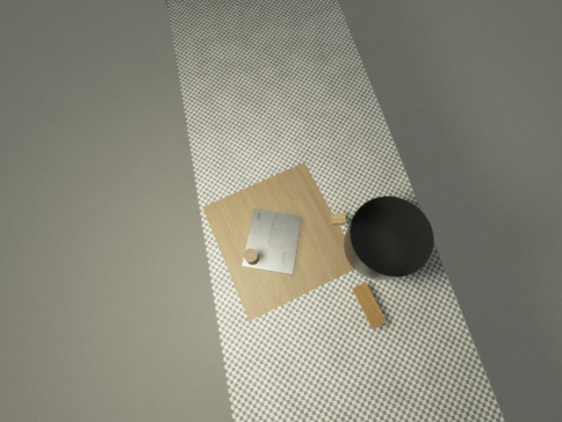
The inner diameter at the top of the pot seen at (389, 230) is 0.193 meters.
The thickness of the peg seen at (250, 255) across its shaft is 0.035 meters.
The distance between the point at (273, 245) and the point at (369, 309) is 0.293 meters.
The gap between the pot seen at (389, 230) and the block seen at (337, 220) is 0.010 meters.
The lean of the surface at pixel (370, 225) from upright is 90 degrees.
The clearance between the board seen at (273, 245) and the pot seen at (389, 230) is 0.123 meters.
